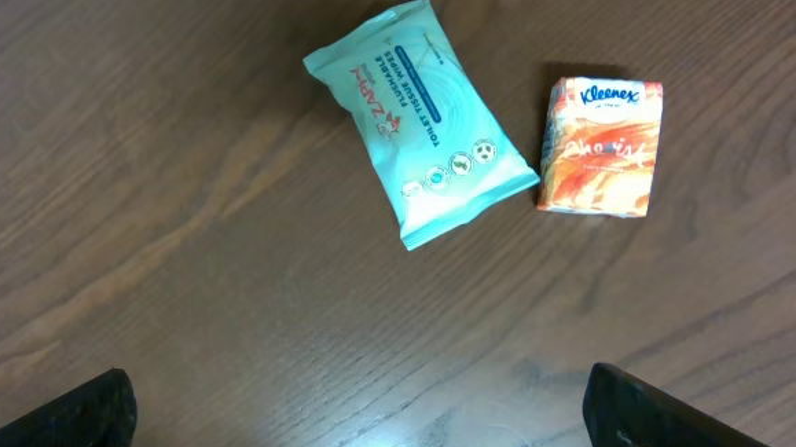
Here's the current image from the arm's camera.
Coming at the packet located at column 605, row 110 from the side opposite the teal wipes pack located at column 452, row 168: is that the left or right in the camera image? Answer in JSON.
=> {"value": "right"}
Suppose a fan blew on the packet located at column 605, row 110 from the side that faces away from the centre of the picture. Which way would it get pushed, right or left? Answer in JSON.
=> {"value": "left"}
